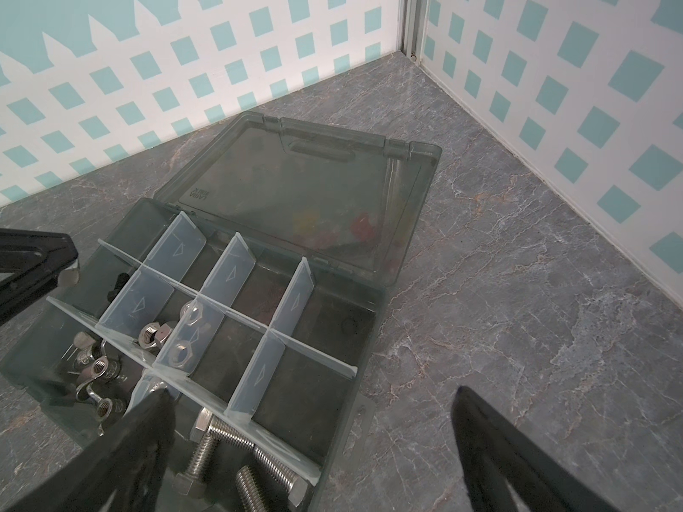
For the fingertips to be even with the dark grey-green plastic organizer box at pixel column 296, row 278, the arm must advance 142 mm.
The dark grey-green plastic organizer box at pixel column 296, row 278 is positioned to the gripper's left.
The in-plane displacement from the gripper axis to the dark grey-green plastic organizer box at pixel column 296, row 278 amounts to 12 mm left and 43 mm down.
